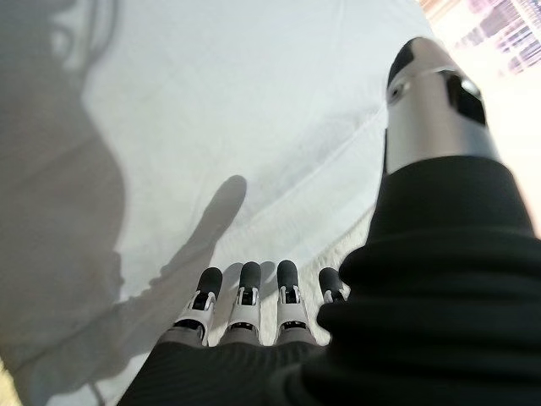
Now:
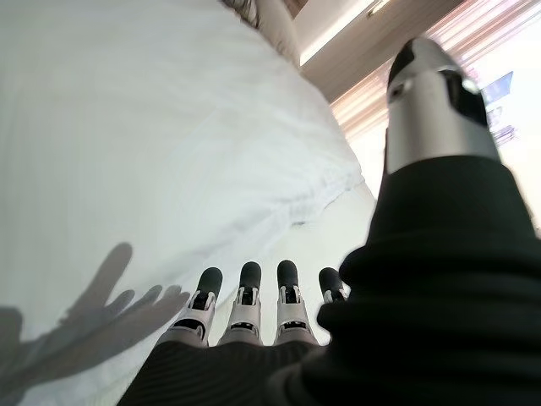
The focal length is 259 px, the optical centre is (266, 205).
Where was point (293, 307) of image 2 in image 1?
on the gripper
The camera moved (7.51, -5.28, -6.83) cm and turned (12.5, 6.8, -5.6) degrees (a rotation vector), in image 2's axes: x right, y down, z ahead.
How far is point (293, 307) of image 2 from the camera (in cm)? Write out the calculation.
Same point in image 1: it moves with the camera, so can't triangulate
Depth ≈ 10.3 cm
